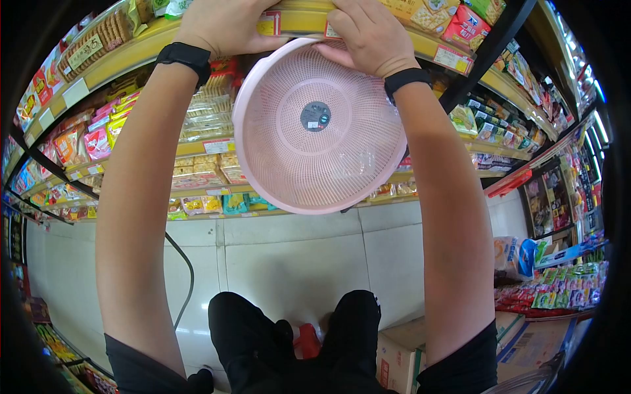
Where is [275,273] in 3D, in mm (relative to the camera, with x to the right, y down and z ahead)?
(-170, 409, 960)

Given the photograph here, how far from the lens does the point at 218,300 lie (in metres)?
0.525

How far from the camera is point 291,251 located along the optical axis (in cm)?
101.6

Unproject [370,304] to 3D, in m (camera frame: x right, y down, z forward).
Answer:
(0.213, 0.389, 0.604)

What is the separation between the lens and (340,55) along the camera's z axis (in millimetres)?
232

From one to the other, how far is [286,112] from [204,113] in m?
0.159

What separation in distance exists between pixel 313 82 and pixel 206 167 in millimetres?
370

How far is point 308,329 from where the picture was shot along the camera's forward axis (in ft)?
2.771

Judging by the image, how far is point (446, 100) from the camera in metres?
0.323

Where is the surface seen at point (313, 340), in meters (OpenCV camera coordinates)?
(0.018, 0.676, 0.752)

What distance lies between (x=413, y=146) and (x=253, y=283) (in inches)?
38.38

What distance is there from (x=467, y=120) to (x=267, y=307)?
1.171 metres

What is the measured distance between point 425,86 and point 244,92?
228 mm

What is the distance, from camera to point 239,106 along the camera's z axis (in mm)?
233

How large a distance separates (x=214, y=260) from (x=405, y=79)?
1.097 meters

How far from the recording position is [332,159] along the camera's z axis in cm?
42.5

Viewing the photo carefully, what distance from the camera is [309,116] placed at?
37.2cm

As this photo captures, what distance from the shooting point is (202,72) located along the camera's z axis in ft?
0.542
